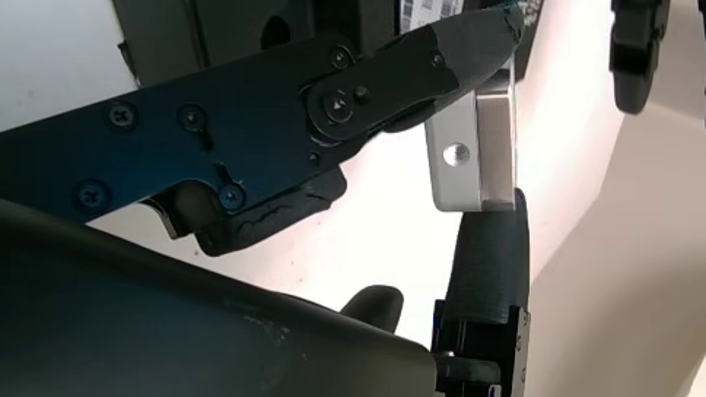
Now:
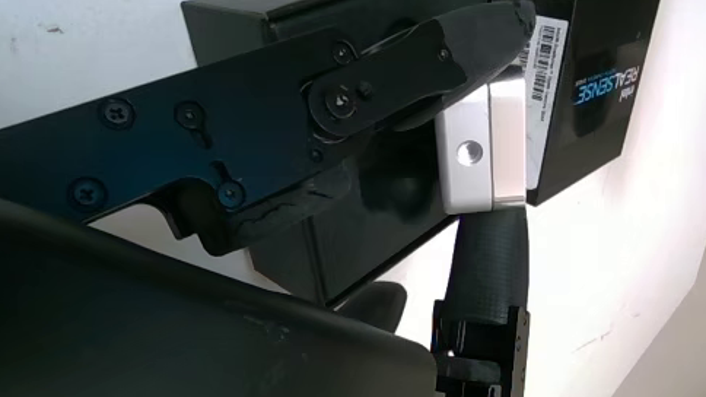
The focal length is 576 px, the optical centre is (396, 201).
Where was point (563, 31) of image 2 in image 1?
out of view
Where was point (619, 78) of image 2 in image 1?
[521, 6]
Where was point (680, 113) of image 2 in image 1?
[584, 34]
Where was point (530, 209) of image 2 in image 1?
hidden
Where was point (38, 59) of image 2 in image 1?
out of view
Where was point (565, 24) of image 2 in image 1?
out of view
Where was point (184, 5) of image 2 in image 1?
out of view
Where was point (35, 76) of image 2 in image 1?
out of view
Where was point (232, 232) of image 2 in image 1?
on the gripper
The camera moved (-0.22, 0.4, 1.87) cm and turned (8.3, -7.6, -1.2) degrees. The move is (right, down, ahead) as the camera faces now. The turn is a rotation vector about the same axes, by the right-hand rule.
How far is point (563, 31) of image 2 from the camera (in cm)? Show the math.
Same point in image 1: out of view, so can't triangulate
Depth ≈ 22.4 cm
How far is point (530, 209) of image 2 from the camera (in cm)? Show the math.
Same point in image 1: hidden, so can't triangulate
Depth ≈ 34.1 cm
